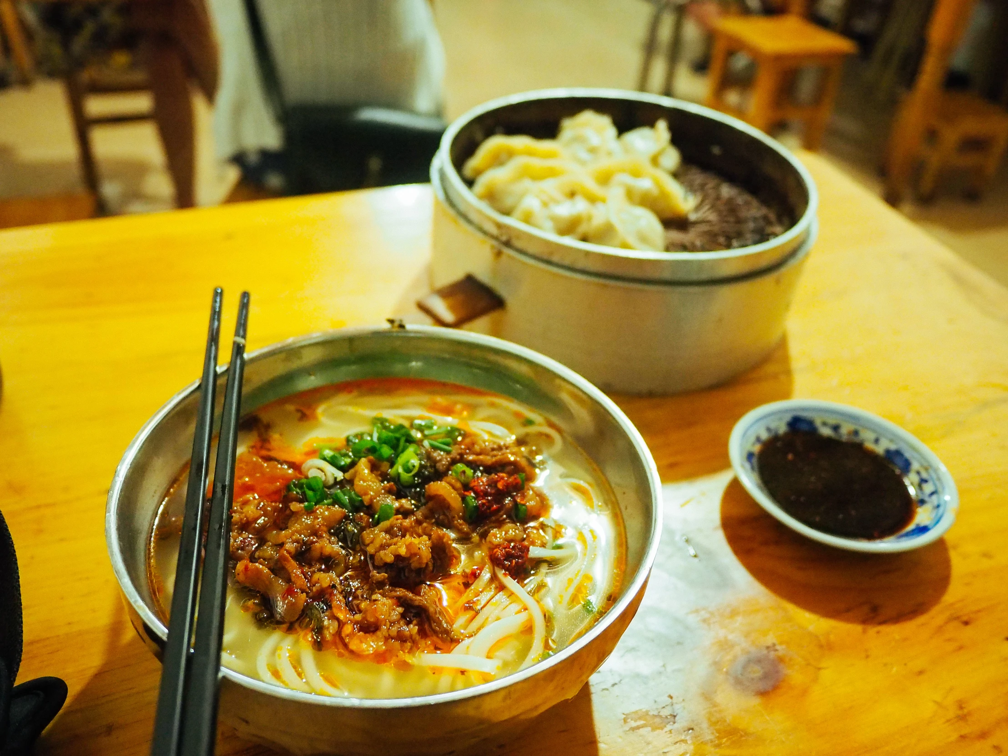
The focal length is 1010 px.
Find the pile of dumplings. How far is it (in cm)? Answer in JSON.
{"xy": [587, 180], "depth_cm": 53.4}
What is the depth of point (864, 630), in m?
0.397
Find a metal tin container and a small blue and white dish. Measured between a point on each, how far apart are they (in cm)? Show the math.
Metal tin container: at (627, 285), depth ≈ 45.4 cm
Small blue and white dish: at (875, 440), depth ≈ 45.9 cm
Offset in the image plane ≈ 13.3 cm
Depth offset = 45.9 − 45.4 = 0.5 cm
Distance = √(offset in the image plane² + depth offset²) = √(13.3² + 0.5²) = 13.3 cm
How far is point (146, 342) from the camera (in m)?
0.500
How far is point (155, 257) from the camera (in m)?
0.558
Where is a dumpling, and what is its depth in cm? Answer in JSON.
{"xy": [646, 187], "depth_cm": 53.5}
